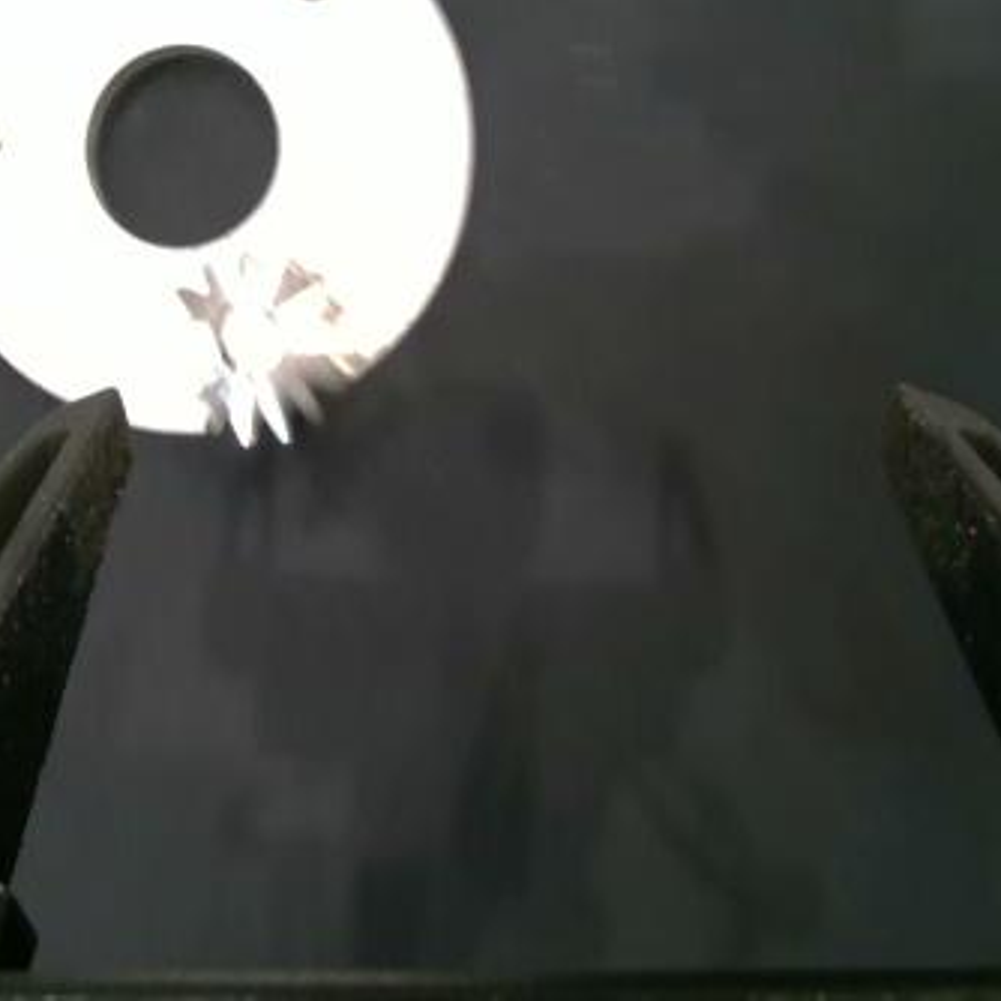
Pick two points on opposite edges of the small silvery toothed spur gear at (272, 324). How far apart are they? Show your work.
Actual size: about 3.8 cm
Endpoints: (257, 261), (293, 413)
Size in pixels = sqrt((293 - 257)^2 + (413 - 261)^2) = 156 px
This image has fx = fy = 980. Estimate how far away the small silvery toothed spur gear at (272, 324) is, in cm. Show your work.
Distance = focal length * actual size / size in pixels = 980 * 3.8 / 156 = 23.9 cm
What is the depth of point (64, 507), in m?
0.104
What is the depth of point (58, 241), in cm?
24.4
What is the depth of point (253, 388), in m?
0.218
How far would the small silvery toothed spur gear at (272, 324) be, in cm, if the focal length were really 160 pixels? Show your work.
Distance = focal length * actual size / size in pixels = 160 * 3.8 / 156 = 3.9 cm
